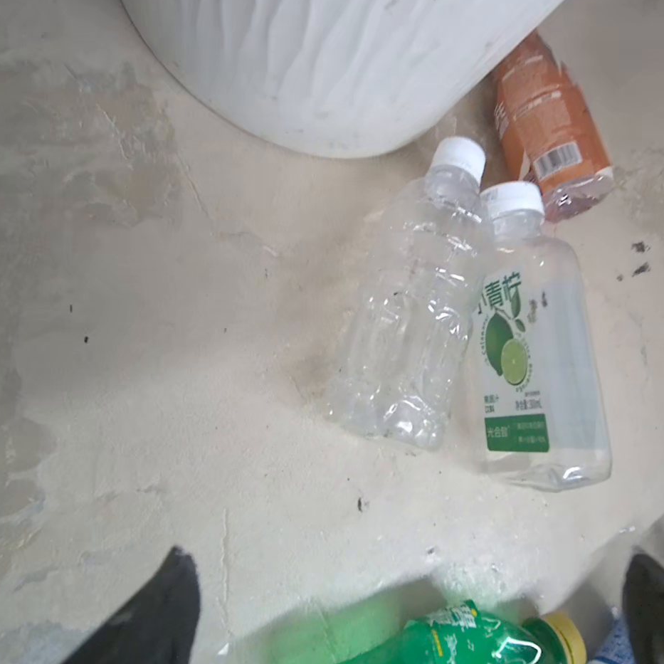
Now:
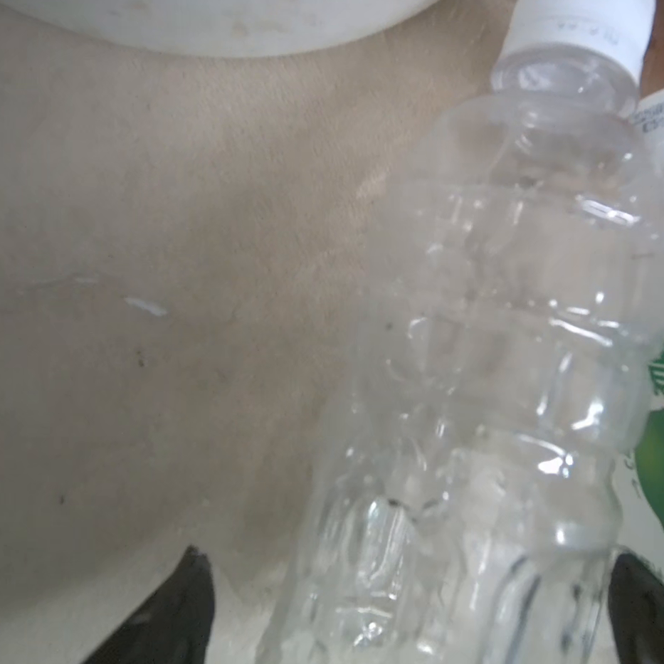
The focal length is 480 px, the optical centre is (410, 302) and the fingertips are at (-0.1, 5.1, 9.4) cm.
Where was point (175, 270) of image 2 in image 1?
[284, 237]
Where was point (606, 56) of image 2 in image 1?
[467, 171]
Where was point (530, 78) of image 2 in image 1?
[440, 176]
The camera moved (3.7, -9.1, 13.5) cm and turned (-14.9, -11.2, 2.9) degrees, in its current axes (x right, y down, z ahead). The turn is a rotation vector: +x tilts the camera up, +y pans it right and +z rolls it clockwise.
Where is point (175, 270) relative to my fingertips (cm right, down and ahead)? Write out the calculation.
Same point in image 1: (284, 237)
Lens distortion: small
With the camera's turn undone = (284, 237) rotated by (14.9, 11.2, -2.9) degrees = (369, 111)
Parallax in x = 369 - 175 = 194 px
Pixels from centre = 369 - 410 = -41 px
Depth = (focal length · move right - pixels from centre · move ahead) / parallax = (480 · 3.7 - (-41) · 13.5) / 194 = (1776 - (-553.5)) / 194 = 2329.5 / 194 = 12.0 cm
Right of the camera = (x - centre x) · depth / focal length = (175 - 410) · 12.0 / 480 = -5.9 cm
Down from the camera = (y - centre y) · depth / focal length = (270 - 302) · 12.0 / 480 = -0.8 cm
Offset = (right, down, depth) - fingertips = (-5.9, -0.8, 12.0) - (-0.1, 5.1, 9.4) = (-5.8, -5.9, 2.6) cm
Would the fingertips close on that exact spot? no
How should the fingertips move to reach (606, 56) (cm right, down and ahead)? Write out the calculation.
Same point in image 1: (467, 171)
Lens distortion: small, but non-square pixels can throw off triangulation
Depth ≈ 9.6 cm
Right of the camera ≈ 3.9 cm
Down from the camera ≈ -4.6 cm
Offset = (right, down, depth) - fingertips = (3.9, -4.6, 9.6) - (-0.1, 5.1, 9.4) = (4.0, -9.7, 0.2) cm
Would the fingertips close on that exact spot? no
